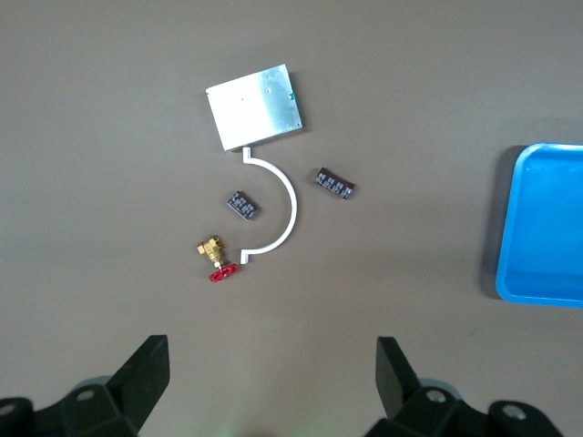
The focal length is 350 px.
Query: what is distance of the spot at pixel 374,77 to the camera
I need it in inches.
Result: It's about 22.3 inches away.
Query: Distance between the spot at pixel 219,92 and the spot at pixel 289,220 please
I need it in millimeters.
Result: approx 236 millimeters
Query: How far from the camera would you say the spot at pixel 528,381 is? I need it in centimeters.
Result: 64.3 centimeters.
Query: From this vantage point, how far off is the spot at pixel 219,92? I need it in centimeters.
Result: 54.5 centimeters.
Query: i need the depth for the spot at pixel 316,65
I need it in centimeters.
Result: Approximately 56.7 centimeters.
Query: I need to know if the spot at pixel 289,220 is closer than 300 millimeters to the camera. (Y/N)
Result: N.
